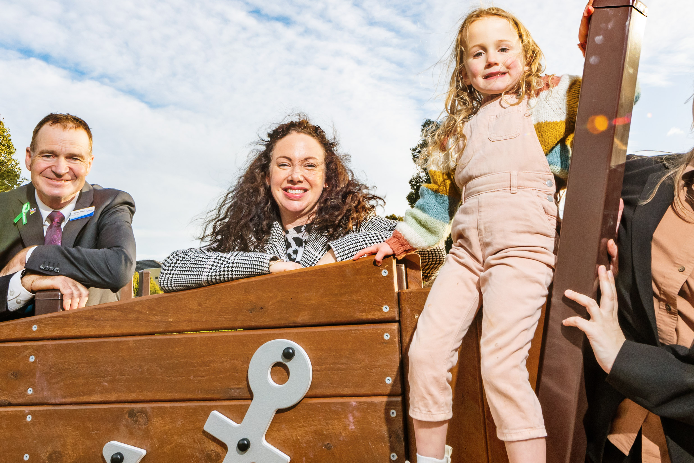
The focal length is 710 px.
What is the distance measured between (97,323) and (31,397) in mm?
277

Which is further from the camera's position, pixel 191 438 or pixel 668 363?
pixel 191 438

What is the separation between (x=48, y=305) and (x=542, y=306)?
1461 millimetres

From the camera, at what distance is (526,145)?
69.2 inches

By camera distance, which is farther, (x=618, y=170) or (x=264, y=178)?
(x=264, y=178)

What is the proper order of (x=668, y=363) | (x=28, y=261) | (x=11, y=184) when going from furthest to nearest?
(x=11, y=184) > (x=28, y=261) > (x=668, y=363)

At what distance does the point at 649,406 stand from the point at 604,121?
600mm

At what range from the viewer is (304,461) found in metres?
1.75

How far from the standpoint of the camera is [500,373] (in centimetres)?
155

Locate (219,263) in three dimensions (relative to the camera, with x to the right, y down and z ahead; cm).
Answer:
(-42, 10, 241)

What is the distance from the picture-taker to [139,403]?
1902 mm

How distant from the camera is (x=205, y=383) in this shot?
184cm

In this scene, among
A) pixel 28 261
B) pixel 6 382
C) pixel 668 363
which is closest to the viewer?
pixel 668 363

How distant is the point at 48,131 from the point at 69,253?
2.36 ft

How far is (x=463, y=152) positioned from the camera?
187 centimetres

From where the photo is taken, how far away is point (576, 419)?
1.52 metres

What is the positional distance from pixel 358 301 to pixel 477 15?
883 millimetres

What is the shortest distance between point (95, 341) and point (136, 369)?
15cm

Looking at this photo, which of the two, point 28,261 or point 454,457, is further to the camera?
point 28,261

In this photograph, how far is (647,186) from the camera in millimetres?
1701

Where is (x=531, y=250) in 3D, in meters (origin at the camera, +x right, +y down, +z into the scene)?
(0.43, 0.04, 1.64)

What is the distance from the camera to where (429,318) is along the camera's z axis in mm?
1647

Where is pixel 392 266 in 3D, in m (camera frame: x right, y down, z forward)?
(0.11, 0.08, 1.76)
